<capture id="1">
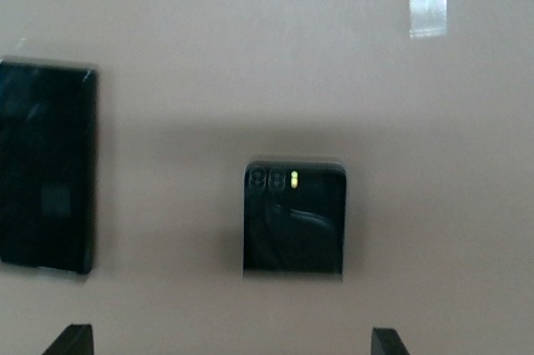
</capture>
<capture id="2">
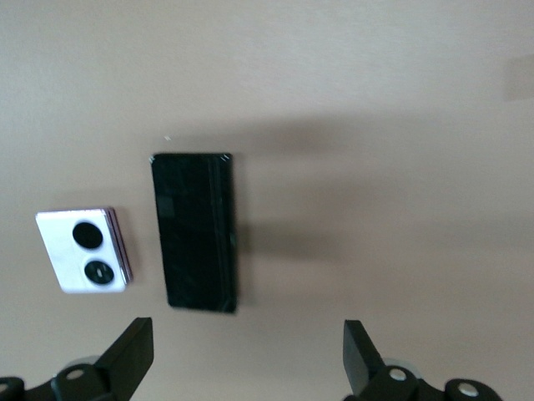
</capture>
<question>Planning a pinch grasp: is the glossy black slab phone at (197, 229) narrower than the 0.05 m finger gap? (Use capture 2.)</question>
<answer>no</answer>
